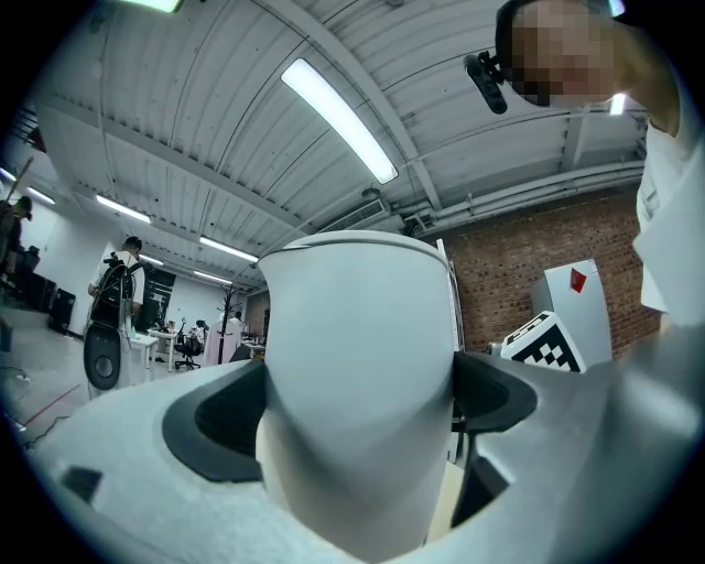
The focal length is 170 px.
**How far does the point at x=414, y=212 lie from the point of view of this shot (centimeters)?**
The depth is 206.5 cm.

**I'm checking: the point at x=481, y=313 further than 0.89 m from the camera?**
Yep.

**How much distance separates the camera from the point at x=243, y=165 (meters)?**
Somewhere near 1.543 m.

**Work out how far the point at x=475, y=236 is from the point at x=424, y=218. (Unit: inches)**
28.0 in

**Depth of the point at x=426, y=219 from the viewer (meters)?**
Maybe 2.041 m.

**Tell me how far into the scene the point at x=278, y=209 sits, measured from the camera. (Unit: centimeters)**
It's roughly 224.7 cm from the lens.

